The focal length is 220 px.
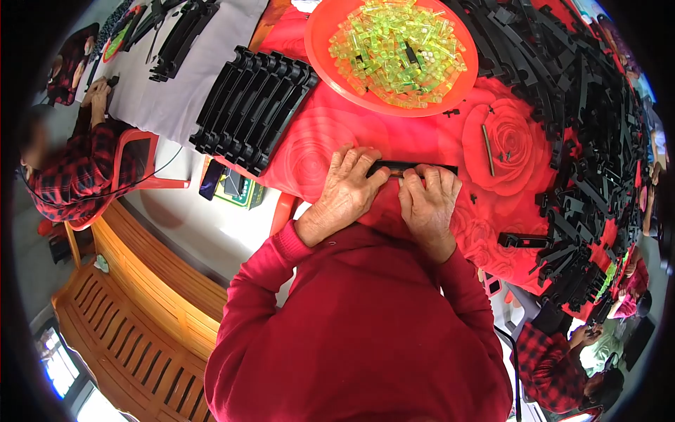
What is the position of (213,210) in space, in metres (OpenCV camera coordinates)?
(-0.663, -0.045, 0.941)

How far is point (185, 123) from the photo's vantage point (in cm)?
31.0

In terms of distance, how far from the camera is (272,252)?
0.314 m

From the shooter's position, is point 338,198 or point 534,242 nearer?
point 338,198

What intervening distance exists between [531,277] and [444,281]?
0.363 m

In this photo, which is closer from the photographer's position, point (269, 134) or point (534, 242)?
point (269, 134)

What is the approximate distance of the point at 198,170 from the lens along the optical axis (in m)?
0.886

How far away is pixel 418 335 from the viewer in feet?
0.665

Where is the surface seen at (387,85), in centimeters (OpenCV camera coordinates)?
(6.4, -20.2, 27.7)

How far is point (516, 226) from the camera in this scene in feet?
1.221

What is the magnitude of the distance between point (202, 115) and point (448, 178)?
413mm

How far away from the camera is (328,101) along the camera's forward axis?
30.8 centimetres

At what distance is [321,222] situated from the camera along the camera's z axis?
0.993 ft

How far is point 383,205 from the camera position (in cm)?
35.3

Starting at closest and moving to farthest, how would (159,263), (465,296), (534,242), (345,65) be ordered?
(345,65) < (465,296) < (534,242) < (159,263)

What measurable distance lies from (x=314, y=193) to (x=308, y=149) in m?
0.072

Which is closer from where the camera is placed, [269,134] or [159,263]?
[269,134]

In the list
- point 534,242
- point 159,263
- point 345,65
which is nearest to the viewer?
point 345,65

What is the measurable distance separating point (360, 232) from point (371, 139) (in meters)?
0.166

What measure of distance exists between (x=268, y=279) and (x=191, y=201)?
0.958 metres

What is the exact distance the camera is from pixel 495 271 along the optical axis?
0.407 metres

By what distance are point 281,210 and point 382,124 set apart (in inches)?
9.30

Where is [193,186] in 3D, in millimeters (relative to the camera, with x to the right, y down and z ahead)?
(-793, -168, 916)
